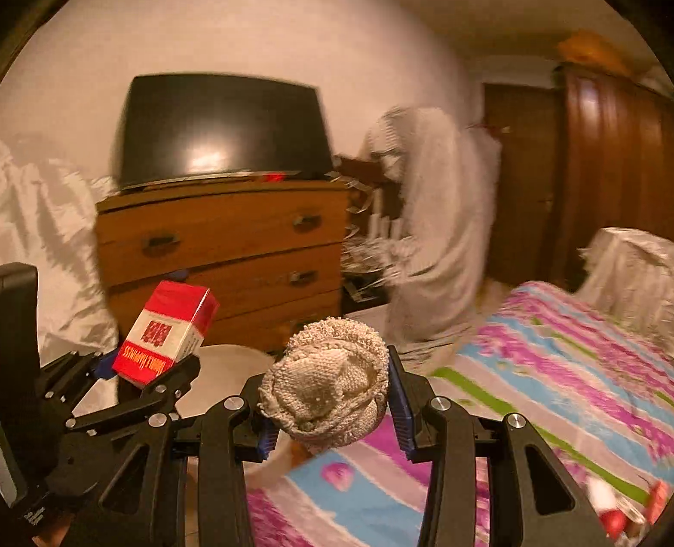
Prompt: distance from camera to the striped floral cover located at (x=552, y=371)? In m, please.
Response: 0.475 m.

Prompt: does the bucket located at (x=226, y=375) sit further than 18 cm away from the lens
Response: Yes.

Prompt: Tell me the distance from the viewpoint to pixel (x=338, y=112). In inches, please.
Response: 47.5 in.

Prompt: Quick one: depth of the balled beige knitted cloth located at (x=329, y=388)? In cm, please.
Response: 8.3 cm.

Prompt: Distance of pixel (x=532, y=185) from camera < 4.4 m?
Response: Yes.

